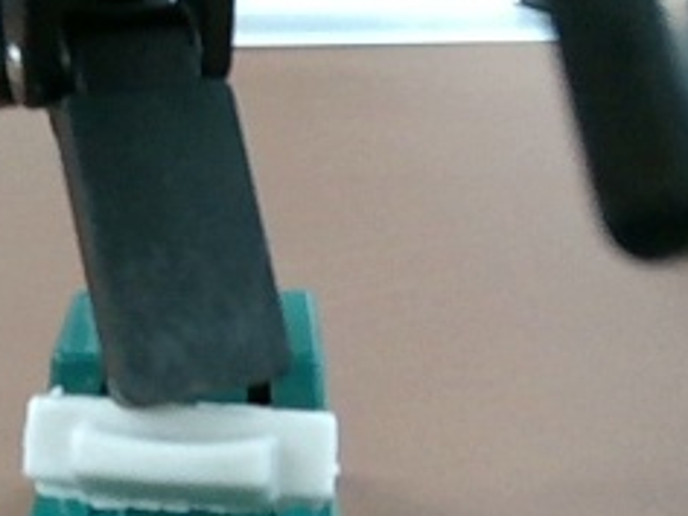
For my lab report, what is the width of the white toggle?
1.4 cm

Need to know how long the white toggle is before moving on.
4.2 cm

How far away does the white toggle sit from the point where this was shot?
14.5 cm

